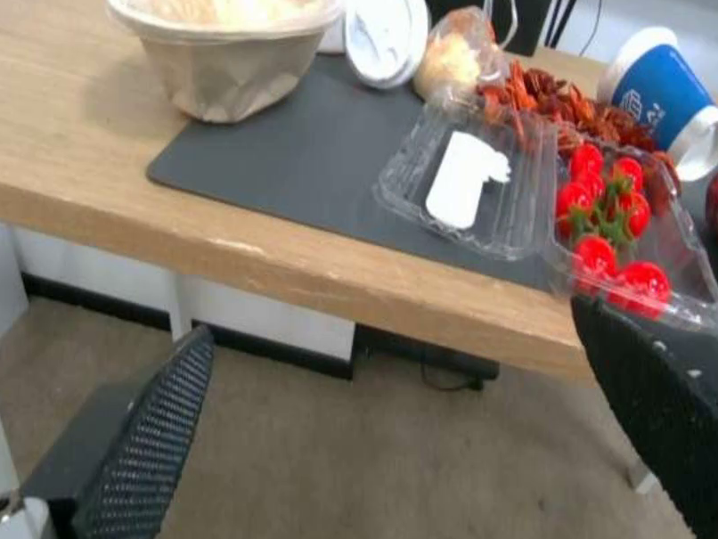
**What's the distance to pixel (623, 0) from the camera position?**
Its depth is about 101.2 inches.

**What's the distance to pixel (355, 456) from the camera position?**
Its depth is about 39.7 inches.

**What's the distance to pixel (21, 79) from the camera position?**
Its depth is about 12.8 inches.

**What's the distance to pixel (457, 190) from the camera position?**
Its depth is about 12.0 inches.

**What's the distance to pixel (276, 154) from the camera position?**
Its depth is about 12.4 inches.

